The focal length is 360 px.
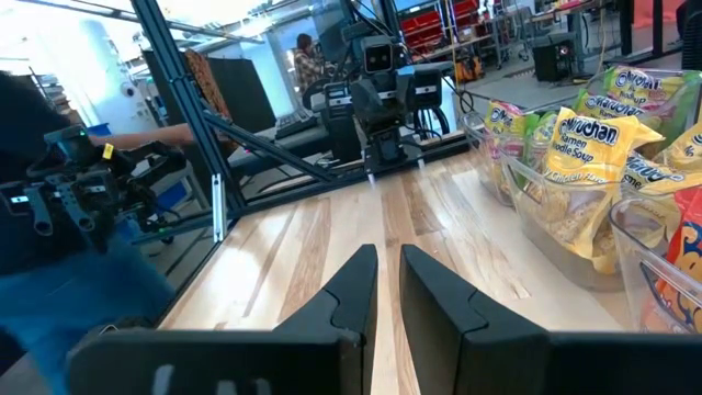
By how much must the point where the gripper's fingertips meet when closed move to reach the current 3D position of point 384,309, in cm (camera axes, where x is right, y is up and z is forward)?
(1.7, -9.2, 24.6)

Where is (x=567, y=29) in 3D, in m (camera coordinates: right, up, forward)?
(2.127, 1.728, 3.545)

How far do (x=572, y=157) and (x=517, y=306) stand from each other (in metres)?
0.150

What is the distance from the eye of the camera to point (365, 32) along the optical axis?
602 millimetres

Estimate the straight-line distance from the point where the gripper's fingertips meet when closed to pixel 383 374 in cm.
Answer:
21.8

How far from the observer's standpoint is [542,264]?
0.341 metres

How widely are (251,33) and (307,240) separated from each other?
3.882 metres

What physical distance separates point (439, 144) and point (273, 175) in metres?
0.421

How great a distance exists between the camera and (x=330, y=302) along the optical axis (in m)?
0.068

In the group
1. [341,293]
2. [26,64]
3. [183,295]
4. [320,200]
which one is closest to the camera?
[341,293]

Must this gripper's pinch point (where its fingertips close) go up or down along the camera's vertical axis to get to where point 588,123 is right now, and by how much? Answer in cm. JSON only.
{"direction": "up", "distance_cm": 8.8}

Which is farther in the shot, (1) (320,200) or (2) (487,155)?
(1) (320,200)

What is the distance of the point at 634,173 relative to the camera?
284 millimetres

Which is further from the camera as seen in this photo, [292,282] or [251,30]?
[251,30]

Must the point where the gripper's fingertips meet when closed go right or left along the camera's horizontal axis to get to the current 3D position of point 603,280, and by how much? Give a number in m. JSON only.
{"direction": "right", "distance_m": 0.193}

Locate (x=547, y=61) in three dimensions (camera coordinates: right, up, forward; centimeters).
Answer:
(194.0, 140.4, 357.8)

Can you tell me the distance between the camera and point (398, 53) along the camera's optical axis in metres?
0.578

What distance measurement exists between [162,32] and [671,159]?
0.807 metres

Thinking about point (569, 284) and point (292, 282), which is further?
point (292, 282)

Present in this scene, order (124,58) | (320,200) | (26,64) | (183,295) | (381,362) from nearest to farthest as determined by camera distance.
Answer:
(381,362), (183,295), (320,200), (26,64), (124,58)

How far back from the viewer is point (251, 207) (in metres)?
0.754

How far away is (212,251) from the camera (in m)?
0.621

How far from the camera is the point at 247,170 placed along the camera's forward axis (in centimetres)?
93.4

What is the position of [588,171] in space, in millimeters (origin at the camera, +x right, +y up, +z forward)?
(201, 24, 306)

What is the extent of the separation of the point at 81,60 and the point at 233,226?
3.951 m

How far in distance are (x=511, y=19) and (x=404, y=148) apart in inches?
154.53

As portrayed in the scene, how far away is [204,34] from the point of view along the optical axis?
148.35 inches
